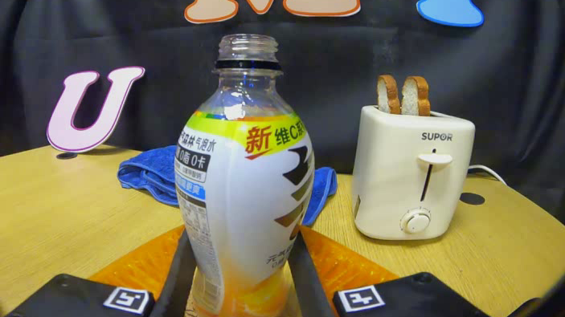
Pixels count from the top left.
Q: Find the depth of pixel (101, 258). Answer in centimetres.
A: 22.7 cm
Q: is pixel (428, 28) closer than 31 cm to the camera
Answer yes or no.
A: No
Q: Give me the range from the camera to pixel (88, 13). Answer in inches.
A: 21.5 in
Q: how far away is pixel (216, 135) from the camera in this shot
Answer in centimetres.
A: 10.1 cm
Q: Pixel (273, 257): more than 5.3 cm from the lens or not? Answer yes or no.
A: Yes
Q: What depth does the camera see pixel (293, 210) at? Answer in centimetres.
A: 12.1 cm
